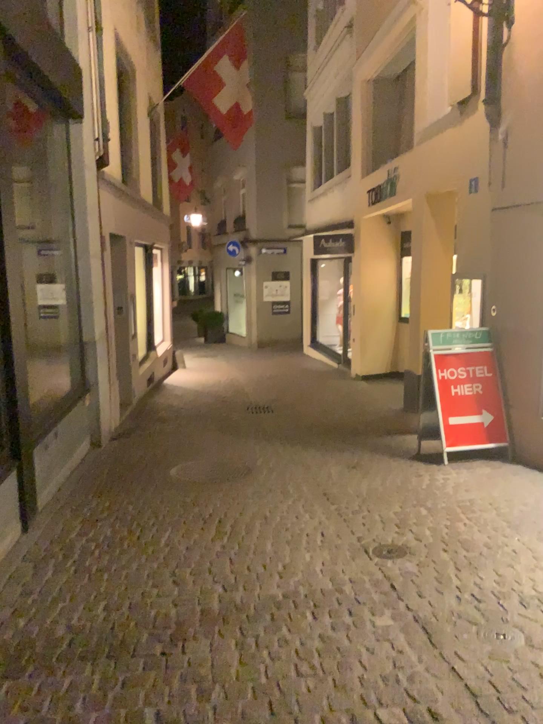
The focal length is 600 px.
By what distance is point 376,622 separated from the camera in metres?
2.79

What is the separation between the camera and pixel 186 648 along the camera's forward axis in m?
2.59

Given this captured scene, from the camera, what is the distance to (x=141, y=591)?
10.2ft

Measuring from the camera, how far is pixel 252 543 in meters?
3.72

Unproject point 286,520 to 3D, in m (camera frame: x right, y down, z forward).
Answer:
(0.10, 1.13, 4.11)

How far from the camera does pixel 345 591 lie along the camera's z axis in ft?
10.2

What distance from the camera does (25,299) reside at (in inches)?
153

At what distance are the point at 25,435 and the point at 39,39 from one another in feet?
9.01

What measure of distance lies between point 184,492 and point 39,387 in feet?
4.52

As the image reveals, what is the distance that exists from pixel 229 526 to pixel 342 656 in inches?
62.1

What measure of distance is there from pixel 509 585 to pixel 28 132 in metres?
3.96

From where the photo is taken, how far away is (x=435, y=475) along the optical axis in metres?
4.95

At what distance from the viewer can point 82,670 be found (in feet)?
7.91

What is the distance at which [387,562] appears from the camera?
3410 millimetres

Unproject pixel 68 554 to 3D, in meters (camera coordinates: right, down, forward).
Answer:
(-1.19, 1.17, 3.55)

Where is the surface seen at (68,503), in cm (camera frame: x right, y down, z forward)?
(-146, 107, 435)

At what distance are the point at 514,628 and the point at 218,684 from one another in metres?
1.36
